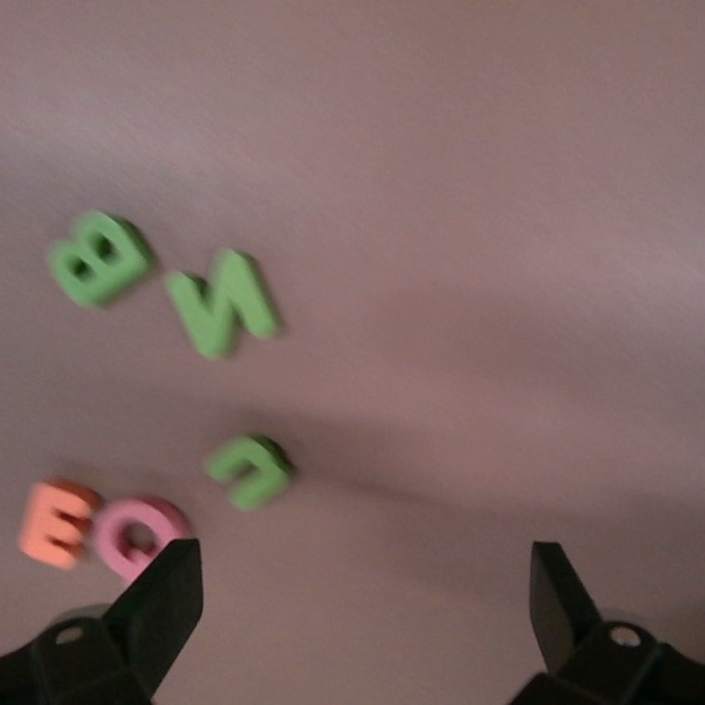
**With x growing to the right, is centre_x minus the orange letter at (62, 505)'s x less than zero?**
no

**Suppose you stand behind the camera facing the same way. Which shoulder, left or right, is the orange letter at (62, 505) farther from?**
right

